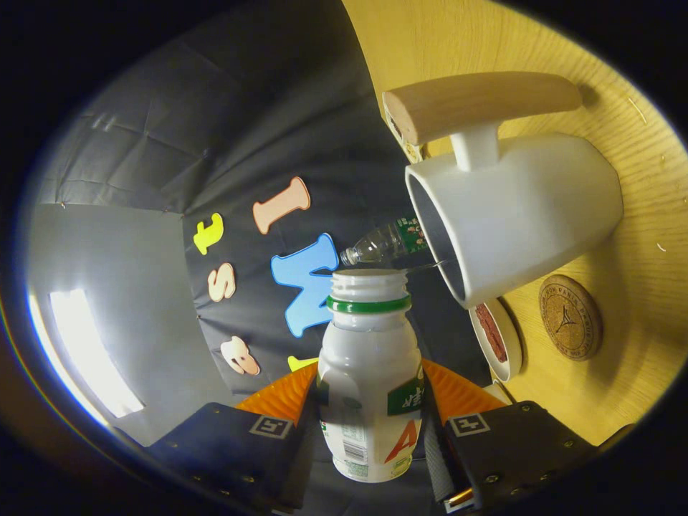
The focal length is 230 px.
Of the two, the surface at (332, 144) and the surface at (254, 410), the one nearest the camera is the surface at (254, 410).
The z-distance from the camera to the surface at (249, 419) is 6.3 cm.
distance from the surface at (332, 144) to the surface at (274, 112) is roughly 37.0 cm
